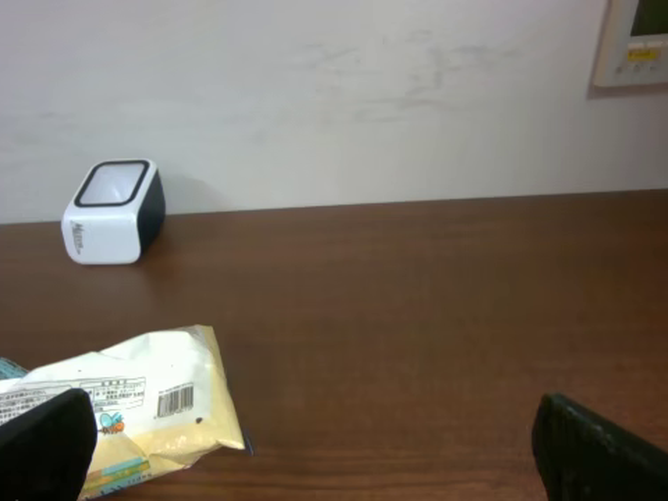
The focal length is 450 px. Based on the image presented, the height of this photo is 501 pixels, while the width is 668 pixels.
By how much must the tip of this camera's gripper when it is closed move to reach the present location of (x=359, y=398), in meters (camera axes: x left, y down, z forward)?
(-0.023, 0.072, 0.231)

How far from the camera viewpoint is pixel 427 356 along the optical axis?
36.1cm

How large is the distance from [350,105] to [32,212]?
47.5 centimetres

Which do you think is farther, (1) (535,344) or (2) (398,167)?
(2) (398,167)

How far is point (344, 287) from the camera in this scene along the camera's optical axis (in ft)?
1.49

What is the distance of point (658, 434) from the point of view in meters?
0.29

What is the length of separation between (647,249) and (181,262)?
514 mm

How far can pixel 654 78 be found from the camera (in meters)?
0.56

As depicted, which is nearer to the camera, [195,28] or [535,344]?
[535,344]

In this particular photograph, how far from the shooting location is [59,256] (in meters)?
0.53

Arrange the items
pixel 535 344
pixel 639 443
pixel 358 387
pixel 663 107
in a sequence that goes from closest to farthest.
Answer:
1. pixel 639 443
2. pixel 358 387
3. pixel 535 344
4. pixel 663 107

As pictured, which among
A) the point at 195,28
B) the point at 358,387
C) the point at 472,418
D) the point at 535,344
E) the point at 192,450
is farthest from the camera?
the point at 195,28

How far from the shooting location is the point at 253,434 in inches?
11.79

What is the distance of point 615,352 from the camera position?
36.0 cm

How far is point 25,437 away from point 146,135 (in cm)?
57.6

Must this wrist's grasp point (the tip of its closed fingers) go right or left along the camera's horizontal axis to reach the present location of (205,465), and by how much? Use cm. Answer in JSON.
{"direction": "left", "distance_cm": 7.6}

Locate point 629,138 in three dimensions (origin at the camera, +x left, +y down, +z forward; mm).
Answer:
(-390, -148, 610)

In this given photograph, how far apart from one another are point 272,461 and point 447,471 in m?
0.11

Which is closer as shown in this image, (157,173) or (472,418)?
(472,418)

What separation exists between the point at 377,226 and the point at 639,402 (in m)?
0.33

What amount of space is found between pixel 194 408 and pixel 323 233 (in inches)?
13.04

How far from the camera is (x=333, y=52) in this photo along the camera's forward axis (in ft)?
1.78

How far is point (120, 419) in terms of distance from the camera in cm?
25.4

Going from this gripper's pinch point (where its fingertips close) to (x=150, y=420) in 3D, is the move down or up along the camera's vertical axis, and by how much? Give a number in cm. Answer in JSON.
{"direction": "down", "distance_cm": 6.3}

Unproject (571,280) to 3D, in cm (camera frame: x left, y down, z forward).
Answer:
(-23.2, 2.9, 45.3)

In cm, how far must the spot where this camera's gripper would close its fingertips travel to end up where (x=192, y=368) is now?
20.5

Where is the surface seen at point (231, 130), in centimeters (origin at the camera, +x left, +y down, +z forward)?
(13.4, -15.7, 58.3)
